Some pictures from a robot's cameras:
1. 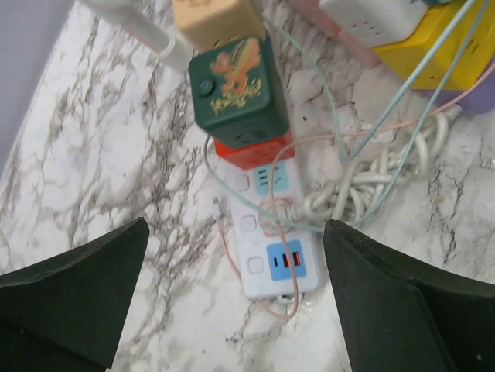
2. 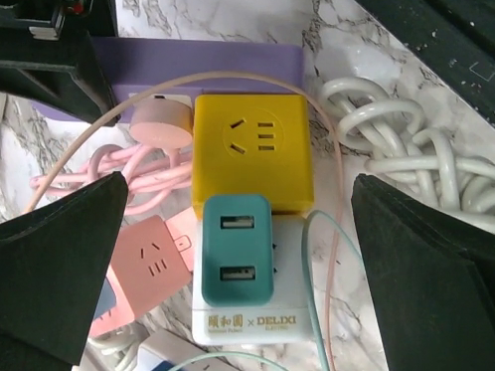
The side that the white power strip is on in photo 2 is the left.
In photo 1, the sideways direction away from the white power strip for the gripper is left.
